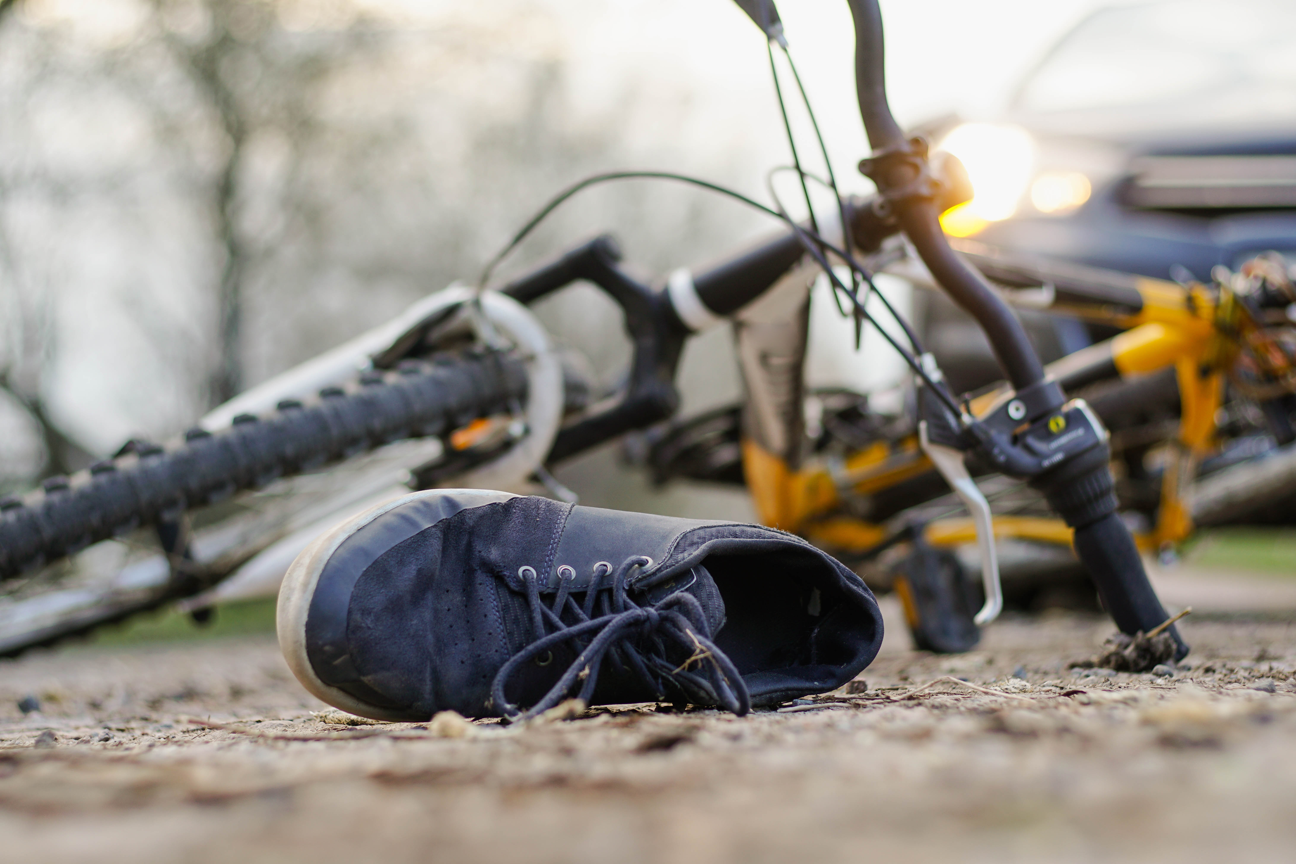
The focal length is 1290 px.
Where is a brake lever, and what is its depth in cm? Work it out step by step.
Position in the image: (977, 513)
Edge pixels: (923, 420), (1001, 609)
Apparent span = sqrt((1001 - 923)^2 + (609 - 420)^2) = 204 px
True span: about 11.4 cm
Distance = focal length * true span / apparent span = 1290 * 11.4 / 204 = 72.1 cm
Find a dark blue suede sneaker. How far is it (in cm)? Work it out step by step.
Position in the image: (564, 609)
Edge pixels: (279, 604), (880, 619)
Apparent span = sqrt((880 - 279)^2 + (619 - 604)^2) = 601 px
True span: about 27.3 cm
Distance = focal length * true span / apparent span = 1290 * 27.3 / 601 = 58.6 cm
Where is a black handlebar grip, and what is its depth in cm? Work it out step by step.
Position in the image: (1122, 578)
Edge pixels: (1089, 523), (1177, 659)
Apparent span = sqrt((1177 - 1089)^2 + (659 - 523)^2) = 162 px
True span: about 8.9 cm
Distance = focal length * true span / apparent span = 1290 * 8.9 / 162 = 70.9 cm
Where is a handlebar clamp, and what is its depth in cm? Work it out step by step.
Position in the image: (902, 174)
Edge pixels: (859, 169), (944, 183)
Apparent span = sqrt((944 - 859)^2 + (183 - 169)^2) = 86 px
True span: about 4.8 cm
Distance = focal length * true span / apparent span = 1290 * 4.8 / 86 = 72.0 cm
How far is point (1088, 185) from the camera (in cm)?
119.7
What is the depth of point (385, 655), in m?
0.555
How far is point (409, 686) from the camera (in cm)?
56.1
